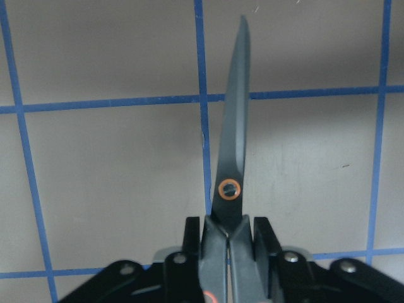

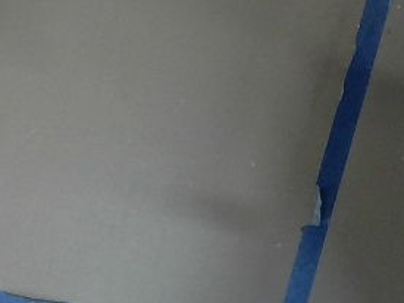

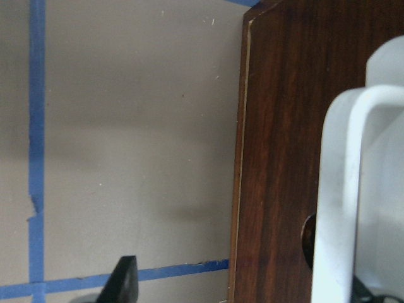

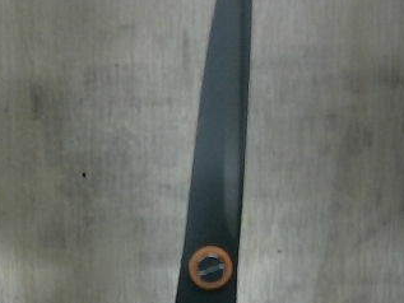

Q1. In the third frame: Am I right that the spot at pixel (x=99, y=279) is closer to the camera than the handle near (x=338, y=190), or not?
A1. No

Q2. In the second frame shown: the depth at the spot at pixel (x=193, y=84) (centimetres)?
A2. Approx. 25.5 cm

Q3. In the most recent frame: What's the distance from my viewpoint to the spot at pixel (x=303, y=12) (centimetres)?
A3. Approx. 19.2 cm

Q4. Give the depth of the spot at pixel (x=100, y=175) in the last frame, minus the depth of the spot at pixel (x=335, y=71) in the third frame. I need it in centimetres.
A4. 2.8 cm

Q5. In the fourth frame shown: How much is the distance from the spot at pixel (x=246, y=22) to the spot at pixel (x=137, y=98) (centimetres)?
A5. Approx. 5.9 cm

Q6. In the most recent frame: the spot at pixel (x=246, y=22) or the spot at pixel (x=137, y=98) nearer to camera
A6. The spot at pixel (x=246, y=22)

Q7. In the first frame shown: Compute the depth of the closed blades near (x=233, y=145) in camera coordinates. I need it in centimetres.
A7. Approx. 14.3 cm

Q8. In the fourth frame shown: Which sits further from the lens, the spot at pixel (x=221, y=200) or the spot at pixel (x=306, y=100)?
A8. The spot at pixel (x=306, y=100)

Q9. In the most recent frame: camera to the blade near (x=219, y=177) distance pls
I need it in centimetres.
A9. Approx. 13.9 cm

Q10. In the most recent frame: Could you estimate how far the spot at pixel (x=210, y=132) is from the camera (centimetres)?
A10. Approx. 14.0 cm

